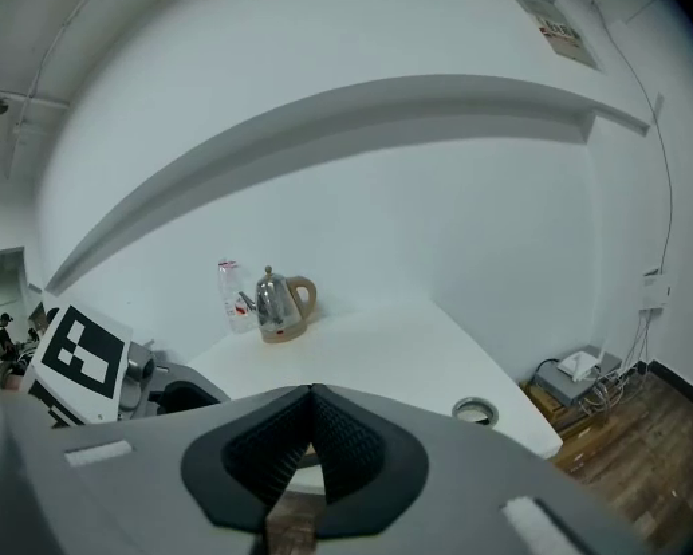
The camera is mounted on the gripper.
**Which of these two is further from the camera: point (430, 365), point (195, 207)?**
point (195, 207)

**Could you estimate how far point (156, 195) is from the camera? Write numbers in words.**
sixty-eight centimetres

**Work out which of point (209, 354) and point (483, 380) is closer to the camera.**
point (483, 380)

**In terms of depth, which comes first from the camera: point (365, 286) or point (174, 337)?**
point (365, 286)

